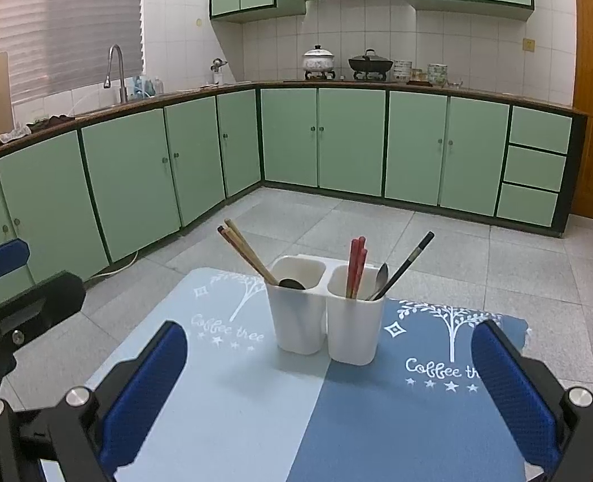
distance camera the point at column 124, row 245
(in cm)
Approximately 163.5 centimetres.
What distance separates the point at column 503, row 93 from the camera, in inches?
Approximately 73.7 inches.
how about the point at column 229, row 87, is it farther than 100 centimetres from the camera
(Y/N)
Y.
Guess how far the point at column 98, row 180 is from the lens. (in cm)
Approximately 142.3 centimetres.
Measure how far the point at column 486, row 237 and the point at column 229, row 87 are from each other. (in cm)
Approximately 183.4 centimetres.
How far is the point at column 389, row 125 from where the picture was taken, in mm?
Approximately 1953 millimetres.
